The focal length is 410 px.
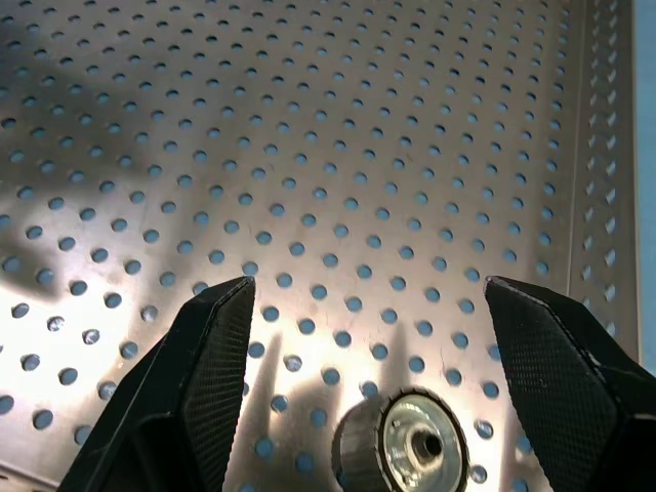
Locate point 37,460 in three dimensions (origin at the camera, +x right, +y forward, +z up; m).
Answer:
(-0.095, 0.136, -0.072)

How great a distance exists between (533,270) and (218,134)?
16.9 centimetres

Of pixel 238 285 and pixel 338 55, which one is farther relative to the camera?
pixel 338 55

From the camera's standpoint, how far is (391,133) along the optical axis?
0.22m

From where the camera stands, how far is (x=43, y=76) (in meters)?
0.20

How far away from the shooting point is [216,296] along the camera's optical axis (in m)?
0.09

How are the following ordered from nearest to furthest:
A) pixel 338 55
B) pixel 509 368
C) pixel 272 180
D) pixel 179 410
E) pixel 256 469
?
pixel 179 410 < pixel 509 368 < pixel 256 469 < pixel 272 180 < pixel 338 55

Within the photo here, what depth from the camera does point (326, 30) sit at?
0.799 ft

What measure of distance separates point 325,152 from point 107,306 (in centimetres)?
12.2

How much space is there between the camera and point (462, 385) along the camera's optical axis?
166 mm

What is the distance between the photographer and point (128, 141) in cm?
19.5

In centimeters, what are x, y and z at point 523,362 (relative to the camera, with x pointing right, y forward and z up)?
(4.3, 8.5, -2.4)

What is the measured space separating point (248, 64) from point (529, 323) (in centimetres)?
20.2

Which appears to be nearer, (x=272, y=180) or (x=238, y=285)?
(x=238, y=285)

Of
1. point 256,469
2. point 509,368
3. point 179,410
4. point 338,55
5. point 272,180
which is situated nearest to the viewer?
point 179,410

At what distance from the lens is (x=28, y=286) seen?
0.16 m

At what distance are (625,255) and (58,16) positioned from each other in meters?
0.33

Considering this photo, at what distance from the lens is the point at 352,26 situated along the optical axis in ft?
0.81

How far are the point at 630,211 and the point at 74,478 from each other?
25.9 cm

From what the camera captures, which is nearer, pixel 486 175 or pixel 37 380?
pixel 37 380

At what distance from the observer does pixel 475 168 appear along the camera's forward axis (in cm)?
21.5

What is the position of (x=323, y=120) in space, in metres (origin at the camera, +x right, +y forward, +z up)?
(0.002, 0.215, 0.067)

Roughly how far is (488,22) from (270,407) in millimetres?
274
